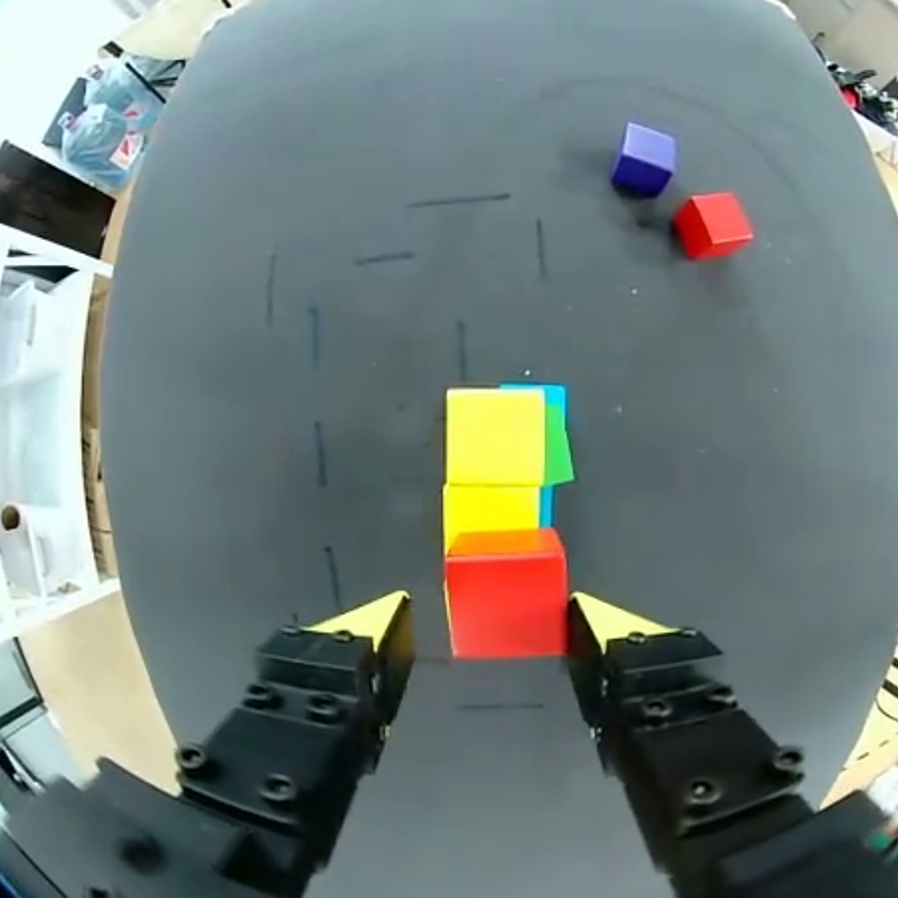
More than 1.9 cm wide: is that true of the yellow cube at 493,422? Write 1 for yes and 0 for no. 1
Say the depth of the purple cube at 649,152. 18.0 cm.
